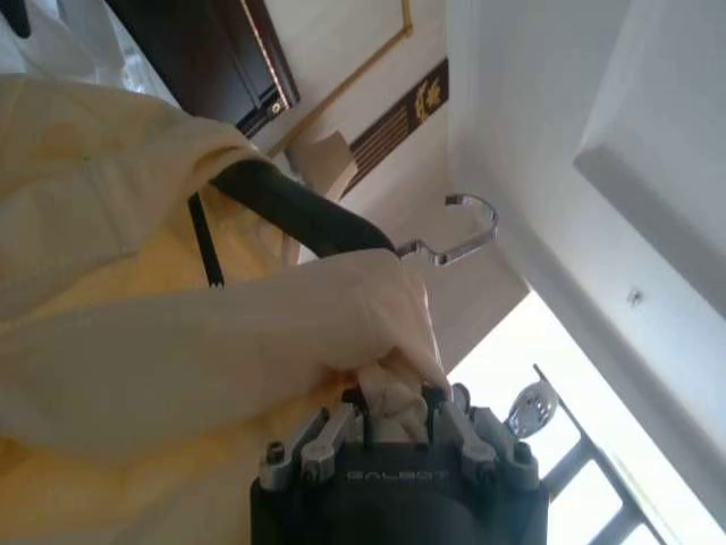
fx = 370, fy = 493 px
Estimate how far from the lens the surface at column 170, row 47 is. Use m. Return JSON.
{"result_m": 1.56}
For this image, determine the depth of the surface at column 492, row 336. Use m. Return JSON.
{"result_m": 3.33}
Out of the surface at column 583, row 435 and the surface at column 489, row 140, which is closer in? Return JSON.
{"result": "surface at column 489, row 140"}
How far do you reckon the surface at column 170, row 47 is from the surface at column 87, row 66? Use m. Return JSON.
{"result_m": 0.90}
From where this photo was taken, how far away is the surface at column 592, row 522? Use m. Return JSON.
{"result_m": 3.61}
